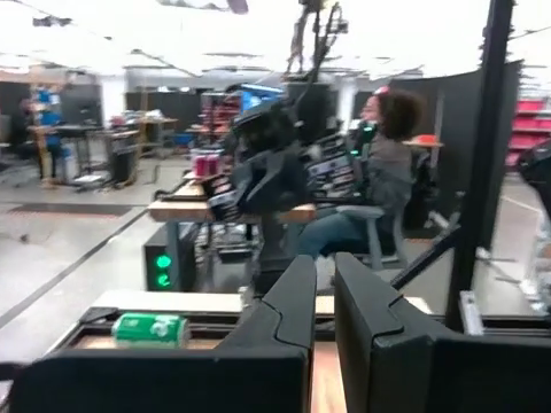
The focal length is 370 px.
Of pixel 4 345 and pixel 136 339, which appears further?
pixel 4 345

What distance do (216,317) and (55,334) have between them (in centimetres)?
195.3

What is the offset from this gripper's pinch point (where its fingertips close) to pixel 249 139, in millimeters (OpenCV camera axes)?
(-41, -96, 312)

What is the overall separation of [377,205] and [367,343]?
204.5 cm

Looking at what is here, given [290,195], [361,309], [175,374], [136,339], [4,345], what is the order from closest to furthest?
[175,374] → [361,309] → [290,195] → [136,339] → [4,345]

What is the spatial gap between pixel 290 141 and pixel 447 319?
0.526 m

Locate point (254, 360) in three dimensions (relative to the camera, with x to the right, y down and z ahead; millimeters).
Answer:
(-2, 15, 36)

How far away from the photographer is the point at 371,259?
2.081 meters

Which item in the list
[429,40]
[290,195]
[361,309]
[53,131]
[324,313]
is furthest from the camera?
[53,131]

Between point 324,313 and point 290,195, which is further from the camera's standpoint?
point 290,195

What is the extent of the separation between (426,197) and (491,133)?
1.672 m

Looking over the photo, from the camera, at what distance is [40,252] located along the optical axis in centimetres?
341.4

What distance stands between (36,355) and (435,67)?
199.34 inches

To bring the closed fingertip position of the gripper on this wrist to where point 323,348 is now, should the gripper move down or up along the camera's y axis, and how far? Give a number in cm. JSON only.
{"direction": "down", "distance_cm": 25.0}

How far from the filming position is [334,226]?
6.773ft

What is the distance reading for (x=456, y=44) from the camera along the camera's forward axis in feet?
14.959

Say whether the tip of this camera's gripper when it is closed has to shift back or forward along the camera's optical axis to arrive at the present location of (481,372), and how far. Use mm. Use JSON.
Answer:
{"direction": "back", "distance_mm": 75}

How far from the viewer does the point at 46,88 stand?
507.8cm

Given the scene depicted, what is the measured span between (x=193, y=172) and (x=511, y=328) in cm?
188.6

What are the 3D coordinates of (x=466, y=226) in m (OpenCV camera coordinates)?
(0.349, 0.037, 0.668)

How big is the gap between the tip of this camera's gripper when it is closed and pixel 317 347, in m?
0.651

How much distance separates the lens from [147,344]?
661 mm

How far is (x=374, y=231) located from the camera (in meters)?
2.047

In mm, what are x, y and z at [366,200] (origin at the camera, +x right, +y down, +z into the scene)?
(500, -34, 2023)

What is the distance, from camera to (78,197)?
202.97 inches

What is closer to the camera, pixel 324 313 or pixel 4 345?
pixel 324 313

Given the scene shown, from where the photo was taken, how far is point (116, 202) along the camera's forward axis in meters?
5.033
